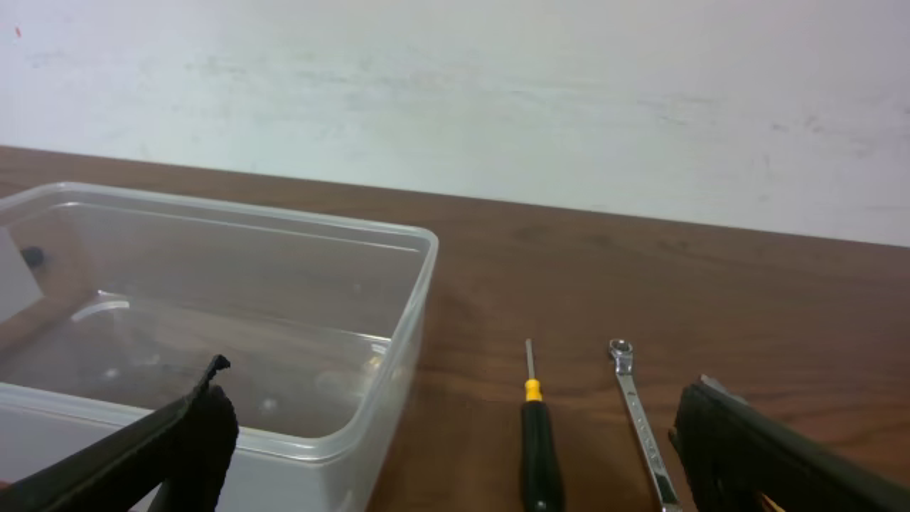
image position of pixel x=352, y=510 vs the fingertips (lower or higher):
Lower
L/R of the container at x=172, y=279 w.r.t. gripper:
Left
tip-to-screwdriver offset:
50 millimeters right, then 147 millimeters down, then 106 millimeters forward
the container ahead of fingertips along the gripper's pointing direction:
249 millimeters
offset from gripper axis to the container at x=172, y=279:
223 millimeters left, then 98 millimeters down
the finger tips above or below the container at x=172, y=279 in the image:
Below
